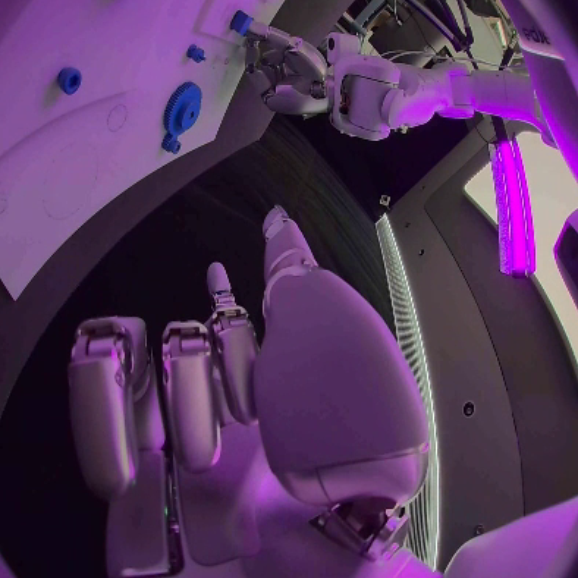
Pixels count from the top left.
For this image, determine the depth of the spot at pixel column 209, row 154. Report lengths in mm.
415 millimetres

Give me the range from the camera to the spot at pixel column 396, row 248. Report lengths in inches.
100.6 inches

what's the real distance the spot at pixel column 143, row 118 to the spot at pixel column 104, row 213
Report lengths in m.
0.113 metres

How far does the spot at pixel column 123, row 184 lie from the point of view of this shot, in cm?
17.3 centimetres

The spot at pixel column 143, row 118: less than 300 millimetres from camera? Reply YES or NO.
YES

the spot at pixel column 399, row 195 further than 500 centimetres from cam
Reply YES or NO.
NO

